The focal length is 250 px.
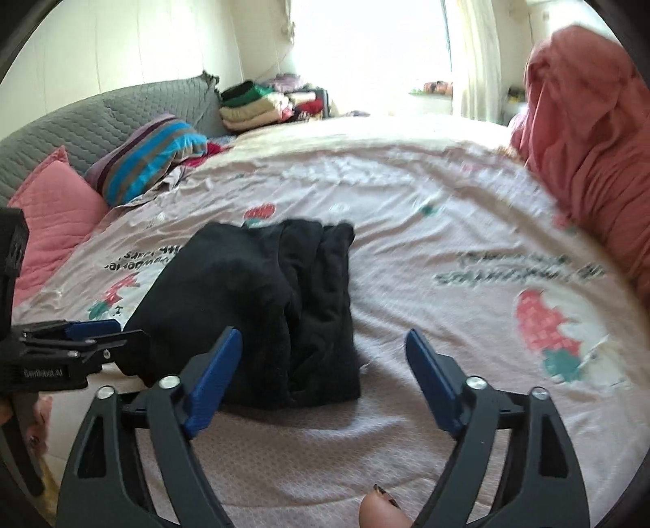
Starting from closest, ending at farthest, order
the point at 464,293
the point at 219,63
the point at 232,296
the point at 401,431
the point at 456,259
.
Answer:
the point at 401,431 → the point at 232,296 → the point at 464,293 → the point at 456,259 → the point at 219,63

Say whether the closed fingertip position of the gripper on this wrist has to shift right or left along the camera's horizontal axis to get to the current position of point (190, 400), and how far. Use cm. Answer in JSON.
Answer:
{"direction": "left", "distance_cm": 4.4}

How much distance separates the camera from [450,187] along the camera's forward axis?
413 mm

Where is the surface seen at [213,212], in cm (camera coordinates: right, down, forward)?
(-21.6, -10.7, 45.2)

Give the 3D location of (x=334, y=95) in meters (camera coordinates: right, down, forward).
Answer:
(0.127, -1.861, 2.254)

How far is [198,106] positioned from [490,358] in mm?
1929

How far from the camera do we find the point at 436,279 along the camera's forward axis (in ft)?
0.804

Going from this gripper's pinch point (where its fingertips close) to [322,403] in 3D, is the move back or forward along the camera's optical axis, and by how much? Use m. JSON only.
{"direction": "forward", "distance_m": 0.024}

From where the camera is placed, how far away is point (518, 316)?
18.5cm

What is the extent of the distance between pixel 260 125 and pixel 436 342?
6.291ft

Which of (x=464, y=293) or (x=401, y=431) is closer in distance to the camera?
(x=401, y=431)

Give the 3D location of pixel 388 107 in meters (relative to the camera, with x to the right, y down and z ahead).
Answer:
(0.701, -1.713, 2.232)

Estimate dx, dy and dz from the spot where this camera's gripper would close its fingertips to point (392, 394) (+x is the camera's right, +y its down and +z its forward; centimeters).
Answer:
(4.5, 4.9, 1.8)

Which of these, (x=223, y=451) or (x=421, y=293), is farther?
(x=421, y=293)

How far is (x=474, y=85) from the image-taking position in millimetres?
1732

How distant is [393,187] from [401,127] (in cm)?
86.1

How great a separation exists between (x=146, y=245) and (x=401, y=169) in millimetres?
555

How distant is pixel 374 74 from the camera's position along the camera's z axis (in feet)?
6.739

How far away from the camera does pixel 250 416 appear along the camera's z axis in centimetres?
14.8

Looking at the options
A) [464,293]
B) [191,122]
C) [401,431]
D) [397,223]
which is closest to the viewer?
[401,431]

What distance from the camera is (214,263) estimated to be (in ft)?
0.741

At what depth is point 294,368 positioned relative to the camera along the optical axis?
14.4 cm

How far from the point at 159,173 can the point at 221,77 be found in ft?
6.283

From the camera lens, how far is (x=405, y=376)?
0.154 m

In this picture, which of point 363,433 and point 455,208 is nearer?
point 363,433

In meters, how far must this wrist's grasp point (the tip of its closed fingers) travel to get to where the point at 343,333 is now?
0.053

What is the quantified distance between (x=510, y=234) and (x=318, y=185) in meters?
0.363
